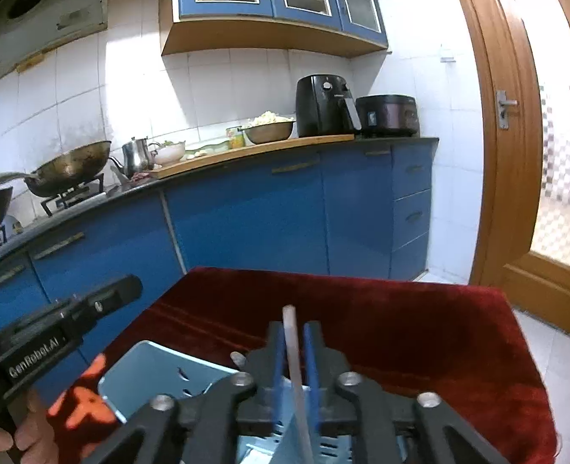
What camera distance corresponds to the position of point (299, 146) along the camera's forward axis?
2.314 ft

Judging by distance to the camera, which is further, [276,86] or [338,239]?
[276,86]

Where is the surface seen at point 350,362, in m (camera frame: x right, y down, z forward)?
(0.070, 0.136, 0.244)

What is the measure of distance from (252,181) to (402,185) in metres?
0.711

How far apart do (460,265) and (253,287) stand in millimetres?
1275

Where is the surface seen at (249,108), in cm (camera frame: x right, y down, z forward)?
(-16.7, -58.3, 111.5)

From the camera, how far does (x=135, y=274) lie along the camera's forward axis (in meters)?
0.554

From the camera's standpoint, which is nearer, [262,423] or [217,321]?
[262,423]

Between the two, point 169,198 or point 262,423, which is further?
point 169,198

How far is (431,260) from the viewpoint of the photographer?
1348mm

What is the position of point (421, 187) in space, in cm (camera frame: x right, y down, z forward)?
(66.7, -23.7, 114.7)

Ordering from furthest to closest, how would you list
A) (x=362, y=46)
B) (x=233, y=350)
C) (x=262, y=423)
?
1. (x=362, y=46)
2. (x=233, y=350)
3. (x=262, y=423)

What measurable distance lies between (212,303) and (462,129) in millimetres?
1287

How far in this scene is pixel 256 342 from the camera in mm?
294

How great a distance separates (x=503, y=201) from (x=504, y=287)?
43.9 centimetres

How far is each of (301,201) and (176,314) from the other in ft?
1.682

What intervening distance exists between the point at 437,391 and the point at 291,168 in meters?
0.641

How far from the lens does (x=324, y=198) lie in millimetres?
825

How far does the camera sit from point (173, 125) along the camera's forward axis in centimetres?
95.9

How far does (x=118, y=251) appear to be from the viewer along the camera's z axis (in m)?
0.520

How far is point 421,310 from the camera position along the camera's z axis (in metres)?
0.296

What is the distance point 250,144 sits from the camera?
110.6 cm

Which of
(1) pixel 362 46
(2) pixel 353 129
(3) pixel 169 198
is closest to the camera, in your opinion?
(3) pixel 169 198
